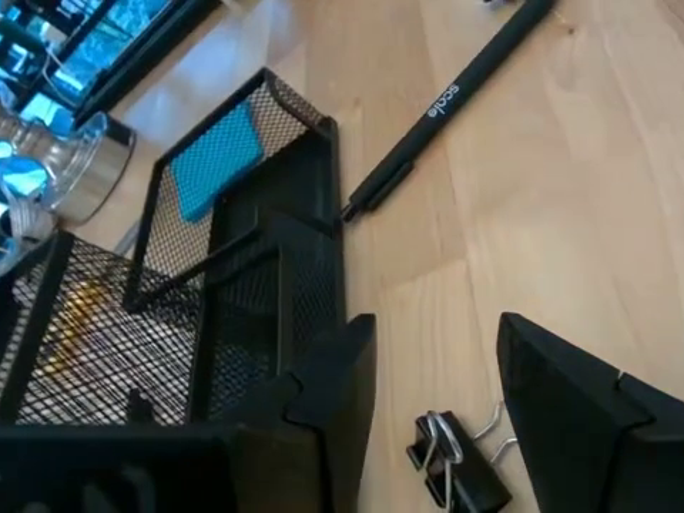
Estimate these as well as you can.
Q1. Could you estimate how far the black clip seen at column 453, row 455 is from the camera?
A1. 14.1 cm.

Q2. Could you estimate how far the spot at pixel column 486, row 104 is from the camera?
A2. 20.3 cm.

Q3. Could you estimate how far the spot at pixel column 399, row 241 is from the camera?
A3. 20.4 cm.

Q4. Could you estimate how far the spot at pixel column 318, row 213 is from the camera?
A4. 24.8 cm.

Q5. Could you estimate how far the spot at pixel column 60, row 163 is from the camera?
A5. 50.5 cm.

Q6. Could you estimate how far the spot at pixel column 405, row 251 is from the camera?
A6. 19.9 cm.

